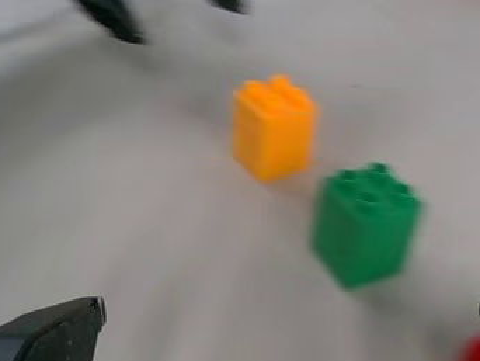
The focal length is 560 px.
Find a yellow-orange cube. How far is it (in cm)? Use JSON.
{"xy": [275, 114], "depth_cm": 27.0}
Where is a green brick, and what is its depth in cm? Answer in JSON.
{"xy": [367, 209], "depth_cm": 21.7}
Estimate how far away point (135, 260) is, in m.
0.242
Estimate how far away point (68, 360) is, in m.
0.084
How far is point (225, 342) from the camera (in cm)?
21.3
